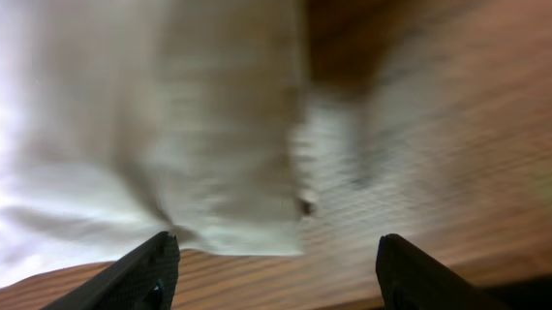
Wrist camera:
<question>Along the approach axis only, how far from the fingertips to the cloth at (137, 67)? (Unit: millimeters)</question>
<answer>9 millimeters</answer>
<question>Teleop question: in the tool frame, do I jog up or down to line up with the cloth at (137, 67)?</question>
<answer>up</answer>
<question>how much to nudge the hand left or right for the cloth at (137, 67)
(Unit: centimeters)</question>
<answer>3.6 centimeters to the left</answer>
